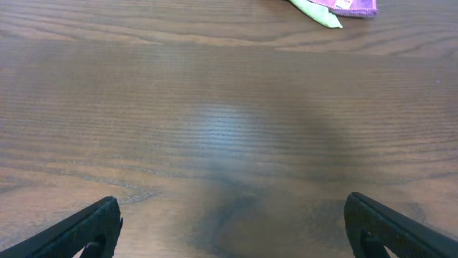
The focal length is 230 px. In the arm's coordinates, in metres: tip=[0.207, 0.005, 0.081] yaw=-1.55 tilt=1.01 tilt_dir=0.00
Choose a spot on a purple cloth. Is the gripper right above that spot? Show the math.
Purple cloth: pixel (369, 10)
Spot straight below the gripper: (222, 242)
Error right in the picture ≈ 0.193 m
Error up in the picture ≈ 0.281 m
Picture right, in the arm's axes = (cos(yaw), sin(yaw)) = (cos(-1.55), sin(-1.55)) = (0.021, -1.000)
Picture up, in the arm's axes = (-sin(yaw), cos(yaw)) = (1.000, 0.021)
Move = error right × picture right + error up × picture up = 0.193 × (0.021, -1.000) + 0.281 × (1.000, 0.021) = (0.285, -0.187) m
Target = tip + move = (0.207, 0.005) + (0.285, -0.187) = (0.492, -0.182) m
Distance to move = √(0.285² + (-0.187)²) = 0.341 m
Lined up (within 0.02 m)? 0.341 ≥ 0.02, so no
